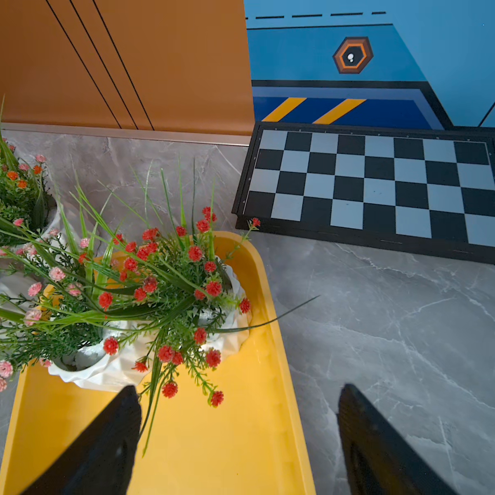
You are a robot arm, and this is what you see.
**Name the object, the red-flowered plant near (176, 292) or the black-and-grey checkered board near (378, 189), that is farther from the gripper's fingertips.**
The black-and-grey checkered board

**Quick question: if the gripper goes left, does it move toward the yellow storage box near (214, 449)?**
Yes

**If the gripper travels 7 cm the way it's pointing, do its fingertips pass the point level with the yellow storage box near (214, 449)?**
No

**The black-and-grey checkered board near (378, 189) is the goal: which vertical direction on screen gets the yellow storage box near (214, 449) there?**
Up

